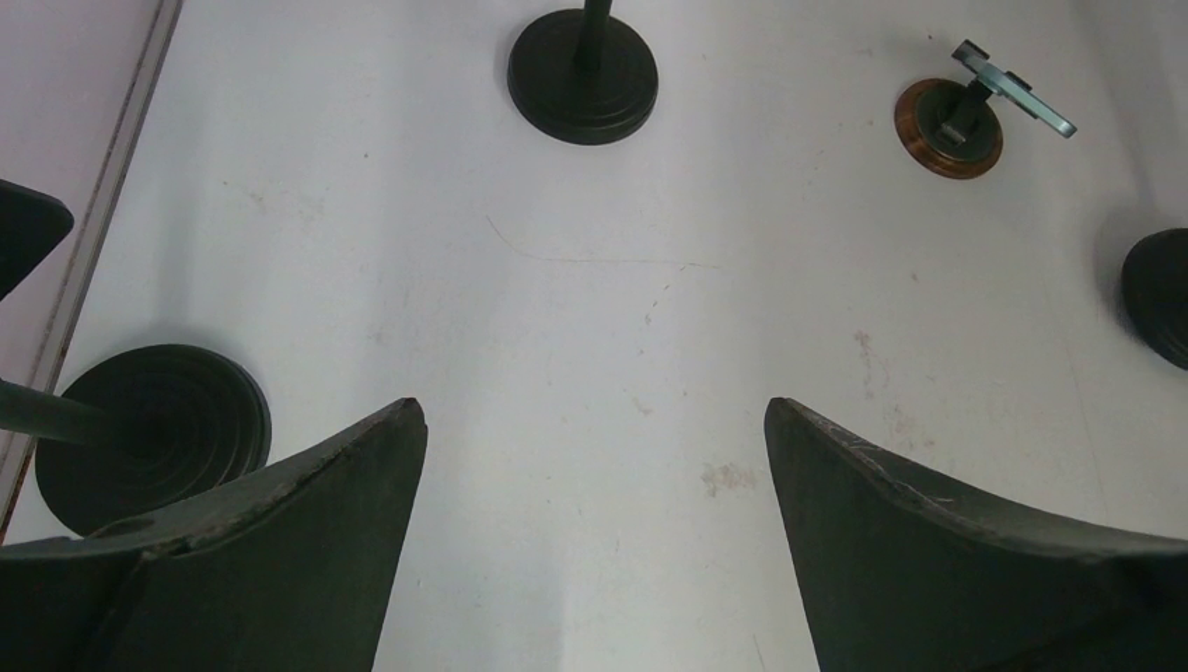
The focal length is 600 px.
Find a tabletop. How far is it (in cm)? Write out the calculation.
Pixel: (673, 308)
Endpoints: (74, 336), (1131, 336)
Size in pixels = 1131 - 74 = 1057 px
True size ≈ 73.1 cm
Distance = focal length * true size / size in pixels = 600 * 73.1 / 1057 = 41.5 cm
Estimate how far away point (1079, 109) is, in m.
0.526
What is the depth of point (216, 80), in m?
0.410
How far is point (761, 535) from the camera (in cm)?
37.7
